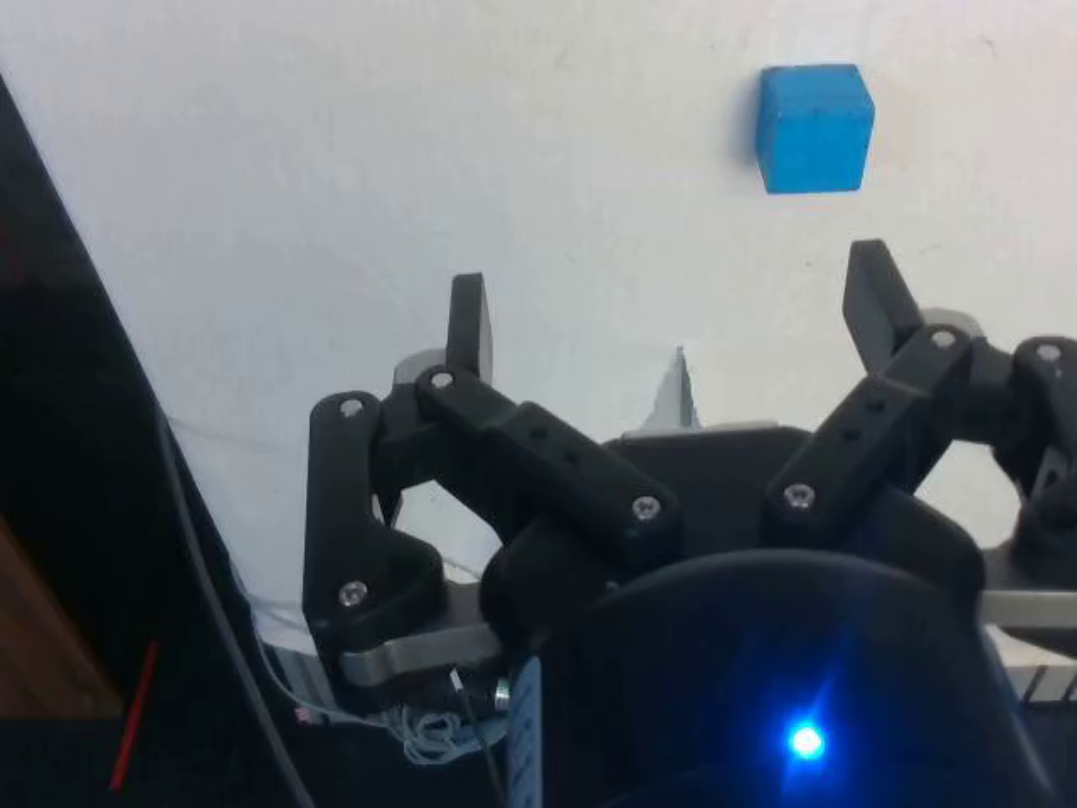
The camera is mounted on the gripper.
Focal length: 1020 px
10 cm: is the blue cube wider than that? No
Estimate the camera's range to the blue cube. Tell me briefly. About 52.7 cm from the camera.
